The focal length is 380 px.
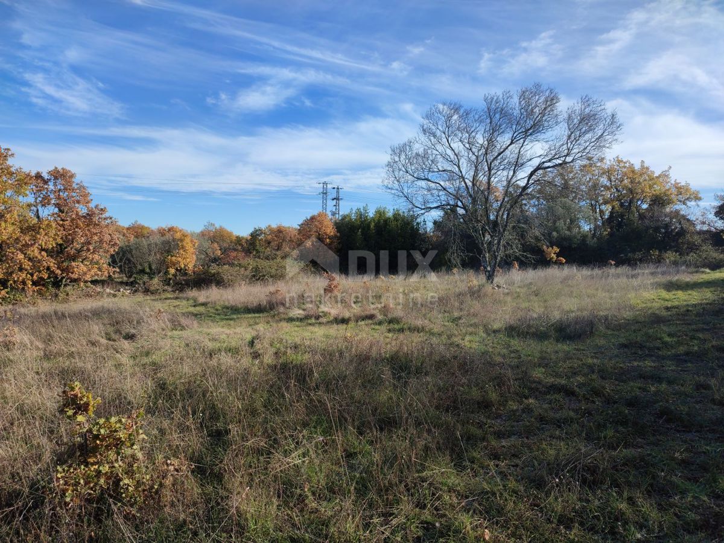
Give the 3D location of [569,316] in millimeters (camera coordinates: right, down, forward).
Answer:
(4201, 911, 7793)

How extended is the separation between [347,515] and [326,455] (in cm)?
68

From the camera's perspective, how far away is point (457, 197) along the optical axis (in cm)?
1495

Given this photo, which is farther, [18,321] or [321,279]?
[321,279]

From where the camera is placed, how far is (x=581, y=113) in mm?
12914

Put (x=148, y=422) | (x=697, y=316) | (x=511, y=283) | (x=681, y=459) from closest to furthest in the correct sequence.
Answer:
1. (x=681, y=459)
2. (x=148, y=422)
3. (x=697, y=316)
4. (x=511, y=283)

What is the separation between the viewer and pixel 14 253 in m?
12.3

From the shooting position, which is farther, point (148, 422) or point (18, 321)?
point (18, 321)

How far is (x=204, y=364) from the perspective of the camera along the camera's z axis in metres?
4.73

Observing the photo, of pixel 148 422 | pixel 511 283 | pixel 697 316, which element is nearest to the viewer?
pixel 148 422

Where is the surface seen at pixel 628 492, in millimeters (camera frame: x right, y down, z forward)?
(1710, 1417, 2463)

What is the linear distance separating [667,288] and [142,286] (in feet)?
66.0

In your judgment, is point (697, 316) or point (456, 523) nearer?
point (456, 523)

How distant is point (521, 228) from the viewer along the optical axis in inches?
639

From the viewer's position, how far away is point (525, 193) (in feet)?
47.0

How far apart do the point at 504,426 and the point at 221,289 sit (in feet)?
42.9

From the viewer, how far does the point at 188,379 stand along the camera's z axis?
4.34 meters

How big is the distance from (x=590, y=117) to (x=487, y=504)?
14056 mm

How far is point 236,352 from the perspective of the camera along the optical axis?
5730 mm

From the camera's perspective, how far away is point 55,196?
1388 cm

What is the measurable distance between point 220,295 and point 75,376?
861 cm

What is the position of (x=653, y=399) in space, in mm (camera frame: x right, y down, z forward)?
(2886, 1271, 3811)

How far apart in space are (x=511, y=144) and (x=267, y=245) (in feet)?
53.7
